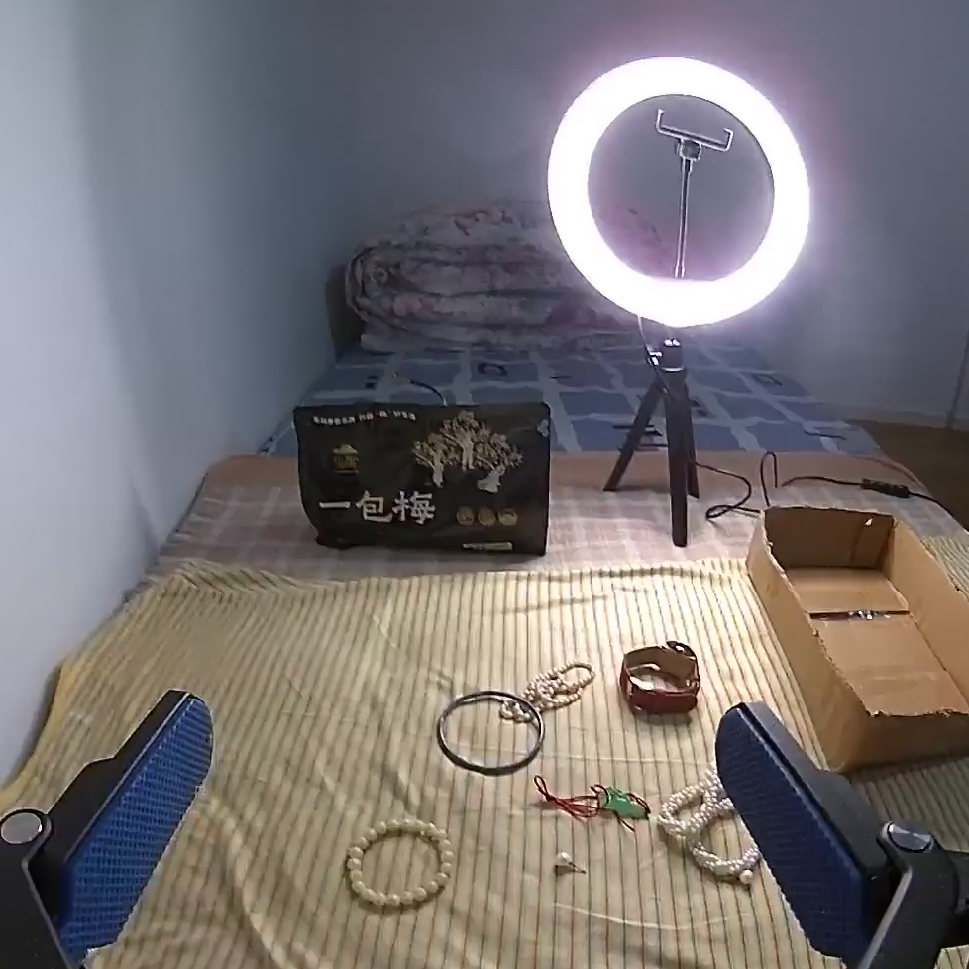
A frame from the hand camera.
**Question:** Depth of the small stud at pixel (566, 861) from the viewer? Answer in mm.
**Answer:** 306 millimeters

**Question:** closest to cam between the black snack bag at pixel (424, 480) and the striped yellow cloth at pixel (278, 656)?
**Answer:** the striped yellow cloth

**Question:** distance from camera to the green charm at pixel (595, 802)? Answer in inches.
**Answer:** 13.5 inches

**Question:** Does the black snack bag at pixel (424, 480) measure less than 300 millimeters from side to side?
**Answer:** yes

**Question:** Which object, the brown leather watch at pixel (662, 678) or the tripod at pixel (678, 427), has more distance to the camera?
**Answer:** the tripod

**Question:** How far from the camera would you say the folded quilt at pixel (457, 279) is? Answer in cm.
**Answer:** 124.1 centimeters

